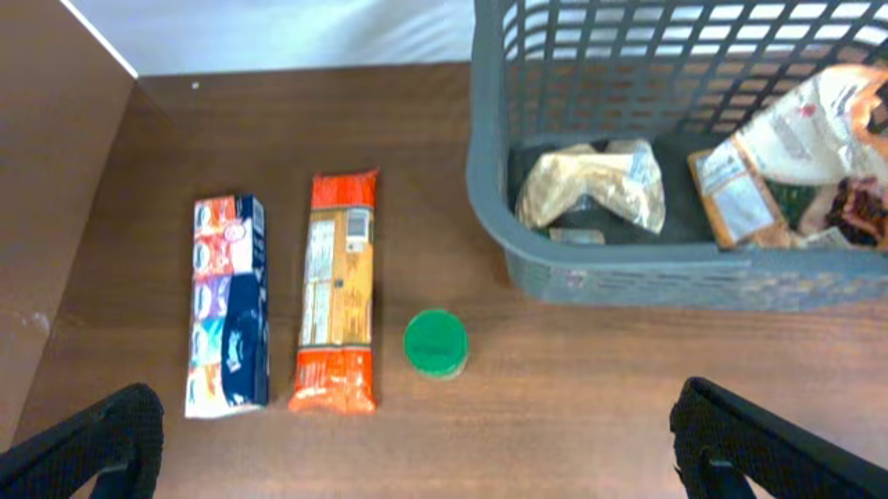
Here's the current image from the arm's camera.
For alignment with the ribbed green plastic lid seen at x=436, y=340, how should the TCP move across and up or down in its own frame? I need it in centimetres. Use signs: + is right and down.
[-0.9, 21.4]
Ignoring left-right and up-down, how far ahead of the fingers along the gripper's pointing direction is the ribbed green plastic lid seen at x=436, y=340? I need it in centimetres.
30.4
